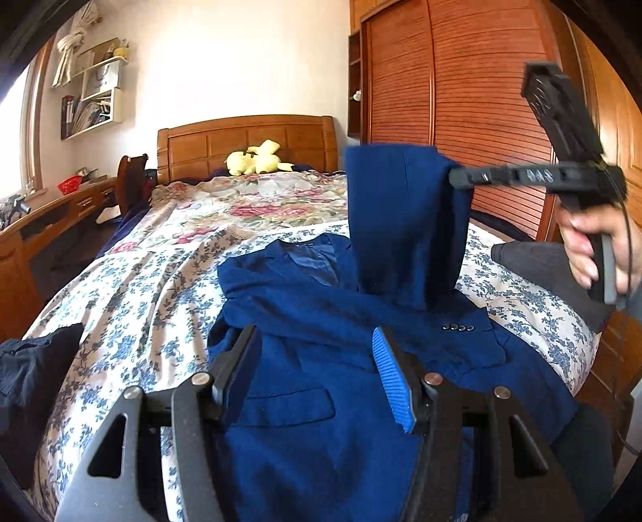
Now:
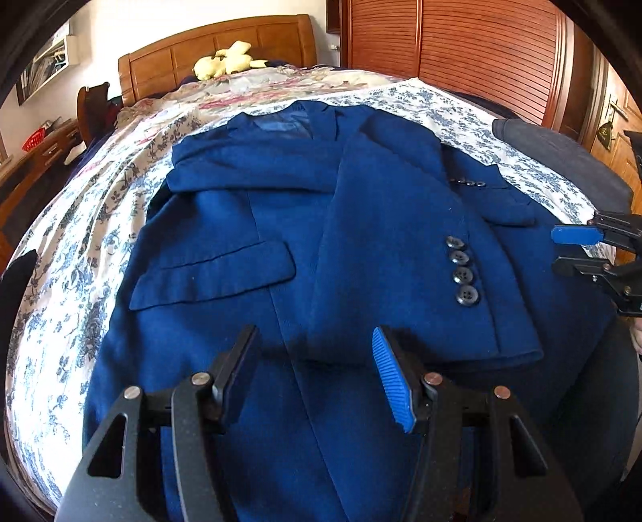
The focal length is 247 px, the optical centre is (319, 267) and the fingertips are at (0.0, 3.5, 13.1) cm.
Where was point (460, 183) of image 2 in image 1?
[453, 330]
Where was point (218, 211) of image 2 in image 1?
[272, 355]
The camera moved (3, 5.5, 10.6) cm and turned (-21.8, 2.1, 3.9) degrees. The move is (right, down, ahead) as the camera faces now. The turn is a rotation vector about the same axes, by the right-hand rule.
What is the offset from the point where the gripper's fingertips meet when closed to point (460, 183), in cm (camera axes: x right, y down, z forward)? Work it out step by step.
Same point in image 1: (453, 330)
Lens distortion: too large to triangulate
Depth by eye ≈ 25.6 cm
Right of the camera ≈ 17.5 cm
Down from the camera ≈ -10.3 cm
Offset = (right, down, depth) - fingertips = (17.5, -10.3, 25.6) - (0.0, 3.5, 13.1) = (17.5, -13.8, 12.5) cm
Between the fingers? no
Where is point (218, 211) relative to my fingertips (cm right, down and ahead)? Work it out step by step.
Same point in image 1: (272, 355)
Lens distortion: too large to triangulate
Depth by eye ≈ 22.5 cm
Right of the camera ≈ -10.0 cm
Down from the camera ≈ -5.5 cm
Offset = (right, down, depth) - fingertips = (-10.0, -5.5, 22.5) - (0.0, 3.5, 13.1) = (-10.0, -9.0, 9.4) cm
Between the fingers? no
